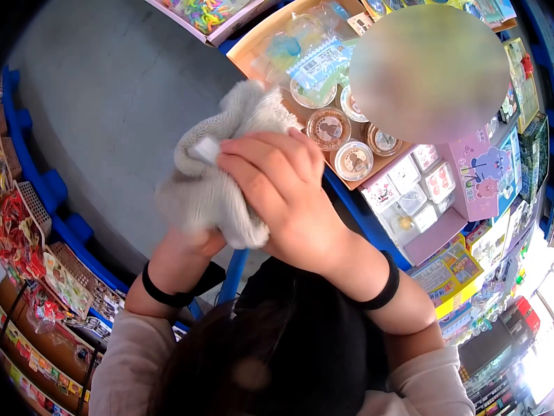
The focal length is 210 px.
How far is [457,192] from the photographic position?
0.317 meters

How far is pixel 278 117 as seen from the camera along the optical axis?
0.182 metres

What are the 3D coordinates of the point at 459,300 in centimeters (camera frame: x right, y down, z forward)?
(50.3, 25.6, 38.4)

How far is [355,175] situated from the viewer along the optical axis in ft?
1.001

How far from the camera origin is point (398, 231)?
0.415m

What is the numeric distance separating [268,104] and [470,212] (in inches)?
17.93

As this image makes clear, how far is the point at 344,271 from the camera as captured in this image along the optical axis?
181 mm

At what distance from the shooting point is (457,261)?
1.363 feet

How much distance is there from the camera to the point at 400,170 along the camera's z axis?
1.037 feet

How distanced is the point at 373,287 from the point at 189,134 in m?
0.236

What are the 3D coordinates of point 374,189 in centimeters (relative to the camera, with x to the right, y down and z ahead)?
(16.6, -3.2, 33.7)

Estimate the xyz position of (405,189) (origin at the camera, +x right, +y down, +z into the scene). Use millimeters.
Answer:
(229, -36, 331)

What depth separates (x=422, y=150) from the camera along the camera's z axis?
0.981ft

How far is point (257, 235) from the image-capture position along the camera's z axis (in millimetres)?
142
